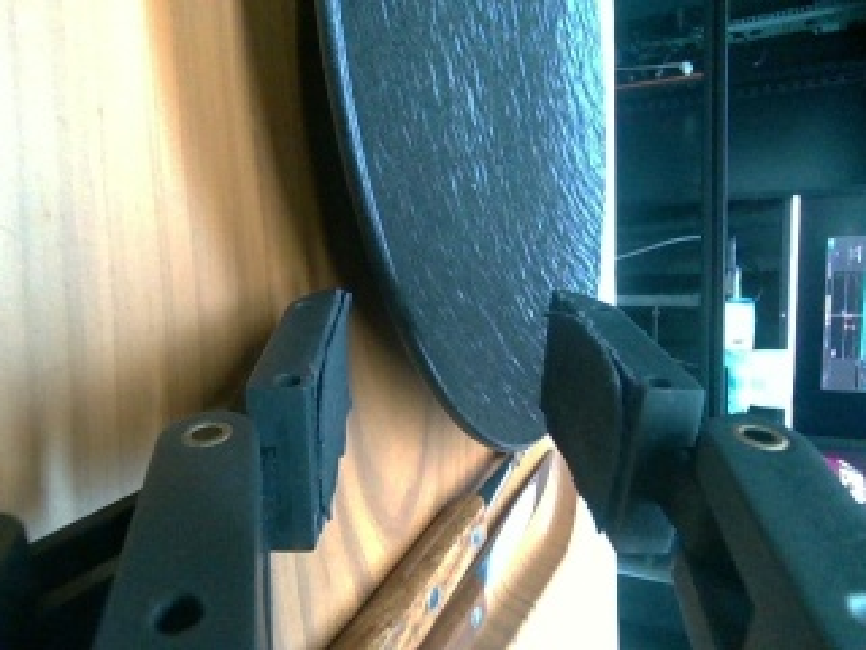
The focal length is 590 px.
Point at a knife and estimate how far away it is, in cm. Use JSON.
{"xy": [393, 618], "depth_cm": 12.7}
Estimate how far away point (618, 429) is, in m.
0.076
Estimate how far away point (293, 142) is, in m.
0.112
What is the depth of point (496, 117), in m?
0.181
